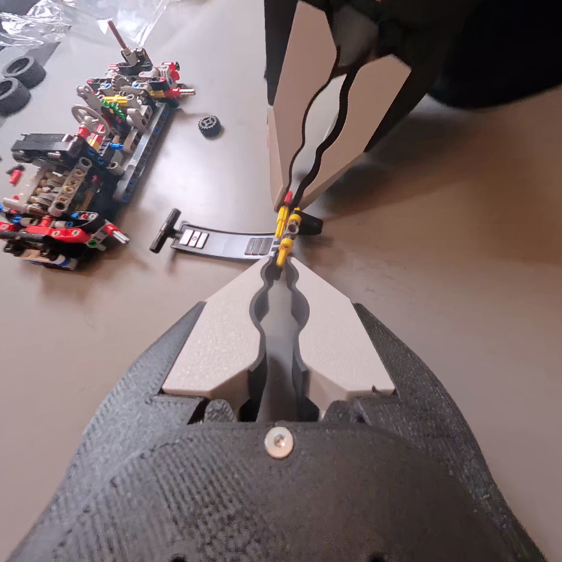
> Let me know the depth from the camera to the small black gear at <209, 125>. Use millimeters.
The camera is 223 millimeters from the small black gear at <209, 125>.
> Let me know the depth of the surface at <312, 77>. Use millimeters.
The camera is 122 millimeters from the surface at <312, 77>.
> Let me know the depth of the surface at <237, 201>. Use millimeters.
The camera is 197 millimeters from the surface at <237, 201>.
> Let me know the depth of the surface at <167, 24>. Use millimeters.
The camera is 309 millimeters from the surface at <167, 24>.
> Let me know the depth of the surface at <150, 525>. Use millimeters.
The camera is 40 millimeters from the surface at <150, 525>.
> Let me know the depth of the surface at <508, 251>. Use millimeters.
The camera is 157 millimeters from the surface at <508, 251>.
